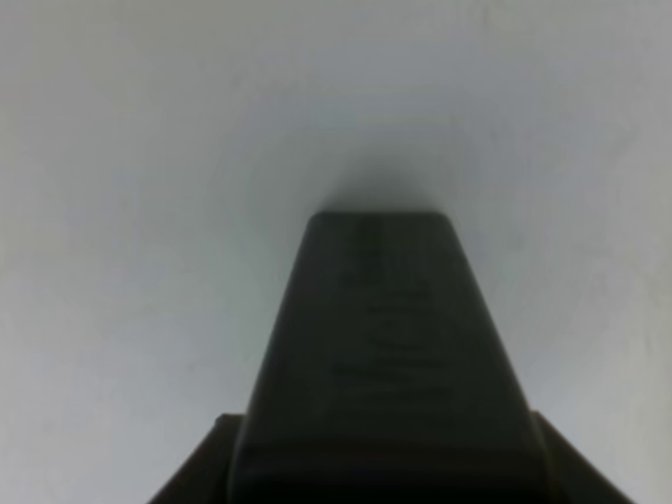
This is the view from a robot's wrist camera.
<question>Find the real distance, not the image one, between the point at [319, 97] and the point at [57, 166].</question>
<answer>0.057 m</answer>
<question>I need the actual distance from the point at [208, 239] to the point at [524, 95], not the on-screen one.</question>
<answer>0.074 m</answer>
<question>In this picture, how far from the camera is the point at [53, 238]?</question>
<answer>0.170 m</answer>
<question>What's the distance to the point at [57, 166] from the camera position?</question>
<answer>0.165 m</answer>
<question>Guess how far the point at [319, 97] is from the lens.</question>
<answer>0.160 m</answer>
<question>Camera distance of the point at [208, 239]?</question>
<answer>0.170 m</answer>
<question>what is distance of the point at [634, 274] to the camera</question>
<answer>0.172 m</answer>
